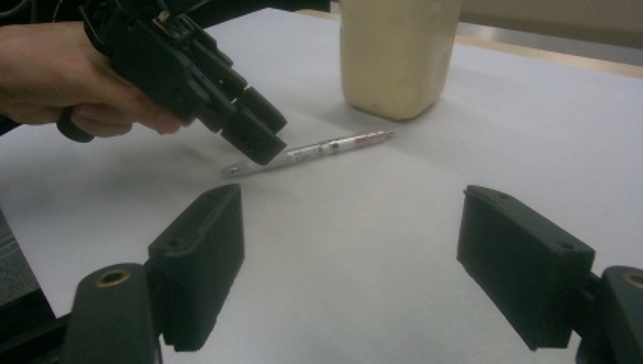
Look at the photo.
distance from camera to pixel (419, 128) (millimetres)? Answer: 296mm
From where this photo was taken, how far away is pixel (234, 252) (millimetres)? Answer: 90mm
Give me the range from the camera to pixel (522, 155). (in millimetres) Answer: 260mm
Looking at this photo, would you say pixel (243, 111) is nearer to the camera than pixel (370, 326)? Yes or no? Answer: No
